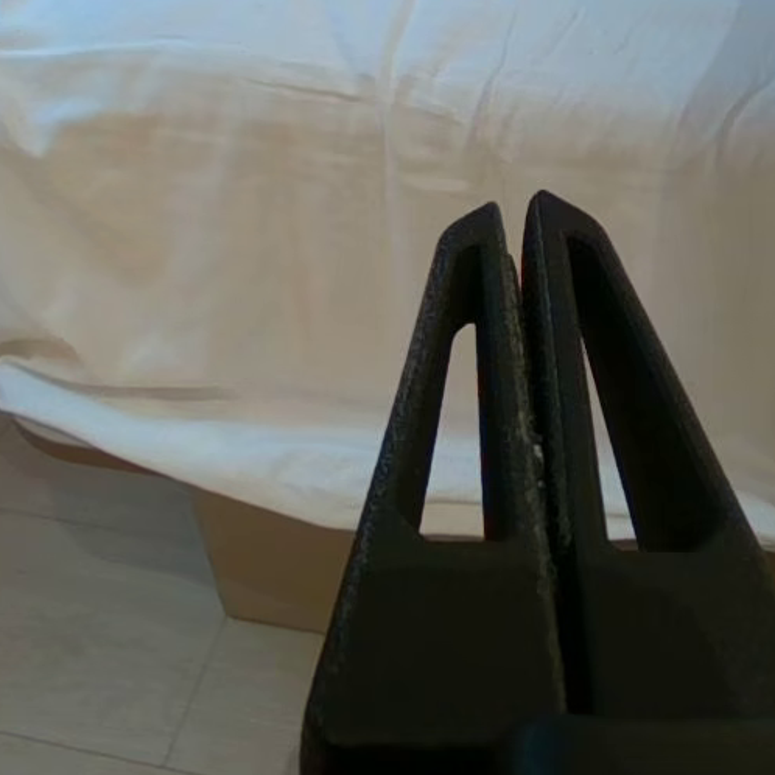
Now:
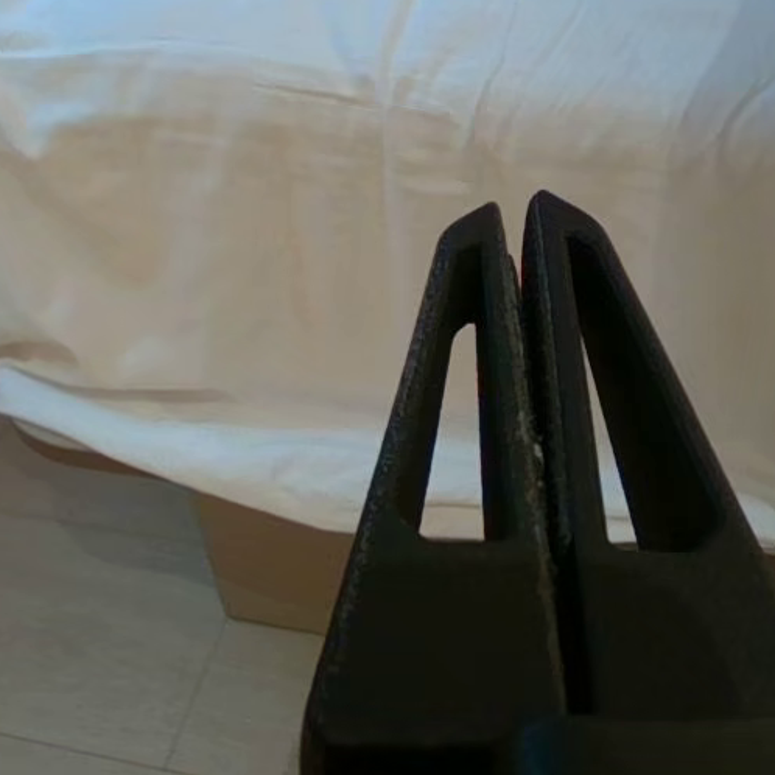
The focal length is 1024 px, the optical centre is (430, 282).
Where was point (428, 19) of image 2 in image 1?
[430, 18]
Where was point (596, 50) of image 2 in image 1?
[597, 49]
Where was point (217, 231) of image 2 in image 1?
[219, 228]
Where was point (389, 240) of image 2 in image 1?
[391, 238]
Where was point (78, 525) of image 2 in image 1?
[78, 523]
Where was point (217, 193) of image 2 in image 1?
[219, 191]
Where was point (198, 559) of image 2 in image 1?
[198, 558]
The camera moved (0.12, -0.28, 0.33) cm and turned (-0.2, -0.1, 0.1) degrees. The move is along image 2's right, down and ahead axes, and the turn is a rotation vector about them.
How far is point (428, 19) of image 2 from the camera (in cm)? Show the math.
Match in image 1: (430, 18)
Lens distortion: small
Without the rotation = (430, 18) rotated by (0.2, 0.1, -0.1) degrees = (431, 14)
Disparity in y = 14 − 19 = -5 px, too small to triangulate
Depth ≈ 47.9 cm
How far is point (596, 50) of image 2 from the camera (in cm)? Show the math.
Match in image 1: (597, 49)
Lens distortion: small
Without the rotation = (597, 49) rotated by (0.2, 0.1, -0.1) degrees = (599, 45)
Disparity in y = 45 − 50 = -5 px, too small to triangulate
Depth ≈ 45.9 cm
